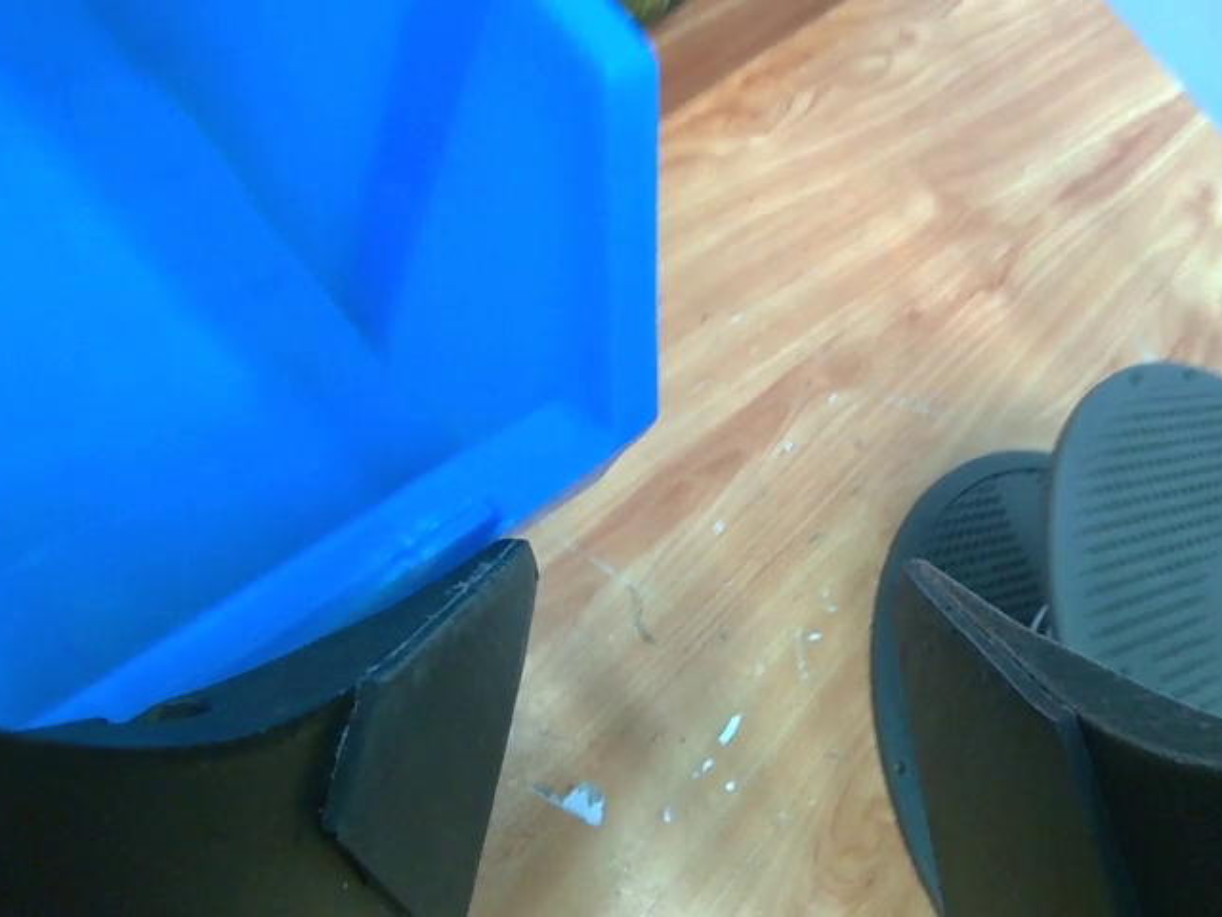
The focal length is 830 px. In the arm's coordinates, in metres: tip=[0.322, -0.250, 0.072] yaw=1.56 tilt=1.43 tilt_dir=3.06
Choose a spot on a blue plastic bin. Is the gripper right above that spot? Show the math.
Blue plastic bin: at (178, 287)
Spot straight below the gripper: (600, 664)
Error right in the image ≈ -0.111 m
Error up in the image ≈ 0.067 m
Image right, in the arm's axes = (cos(yaw), sin(yaw)) = (cos(1.56), sin(1.56)) = (0.011, 1.000)
Image up, in the arm's axes = (-sin(yaw), cos(yaw)) = (-1.000, 0.011)
Move = error right × image right + error up × image up = -0.111 × (0.011, 1.000) + 0.067 × (-1.000, 0.011) = (-0.068, -0.110) m
New position = tip + move = (0.322, -0.250) + (-0.068, -0.110) = (0.254, -0.360) m
Distance to move = √((-0.068)² + (-0.110)²) = 0.129 m
Lined up (within 0.02 m)? 0.129 ≥ 0.02, so no
